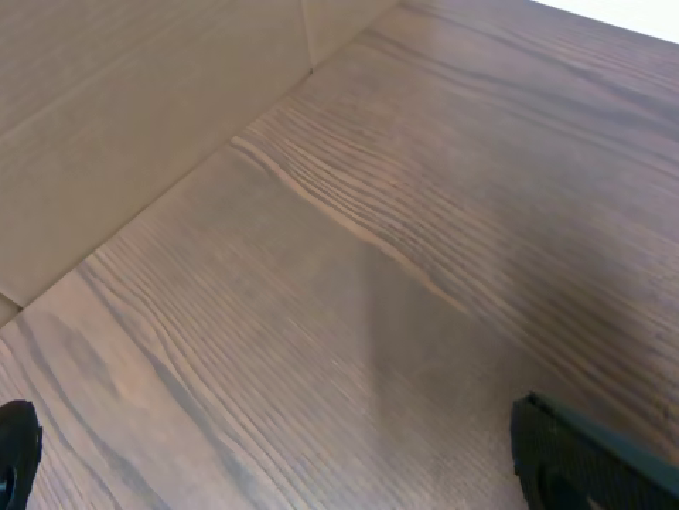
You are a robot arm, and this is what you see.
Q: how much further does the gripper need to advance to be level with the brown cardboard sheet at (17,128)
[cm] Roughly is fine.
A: That'd be 26 centimeters.
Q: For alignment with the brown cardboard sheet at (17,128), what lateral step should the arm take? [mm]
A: About 195 millimeters to the left.
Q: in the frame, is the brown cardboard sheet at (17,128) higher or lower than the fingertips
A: The brown cardboard sheet at (17,128) is higher in the frame.
